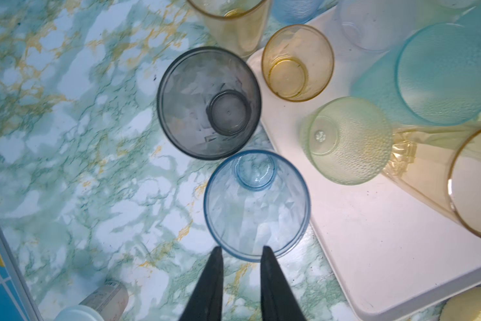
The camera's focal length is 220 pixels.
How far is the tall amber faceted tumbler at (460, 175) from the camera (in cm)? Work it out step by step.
Real span ≈ 7.0 cm
Edges: (460, 125), (460, 223)
Span in pixels = 223 - 125 = 98 px
Distance from the camera = focal length × real span / span in pixels = 220 × 7.0 / 98 = 15.7 cm
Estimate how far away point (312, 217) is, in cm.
30.1
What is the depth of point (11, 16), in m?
0.33
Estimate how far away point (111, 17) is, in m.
0.32
